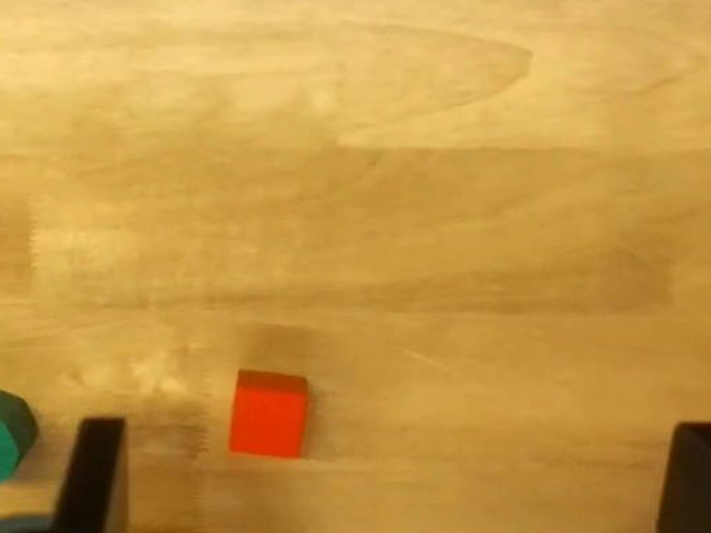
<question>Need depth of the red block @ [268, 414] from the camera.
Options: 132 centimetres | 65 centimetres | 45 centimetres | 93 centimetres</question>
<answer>45 centimetres</answer>
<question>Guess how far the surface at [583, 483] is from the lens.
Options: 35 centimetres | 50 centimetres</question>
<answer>50 centimetres</answer>
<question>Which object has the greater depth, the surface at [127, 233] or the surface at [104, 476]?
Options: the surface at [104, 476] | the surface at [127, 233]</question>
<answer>the surface at [127, 233]</answer>
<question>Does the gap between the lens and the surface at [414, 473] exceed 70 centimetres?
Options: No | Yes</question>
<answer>No</answer>
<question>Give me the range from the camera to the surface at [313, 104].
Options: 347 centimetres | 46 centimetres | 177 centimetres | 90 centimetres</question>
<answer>46 centimetres</answer>
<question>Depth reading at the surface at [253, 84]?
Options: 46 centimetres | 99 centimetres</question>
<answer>46 centimetres</answer>
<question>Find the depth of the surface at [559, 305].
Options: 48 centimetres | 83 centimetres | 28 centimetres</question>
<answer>48 centimetres</answer>
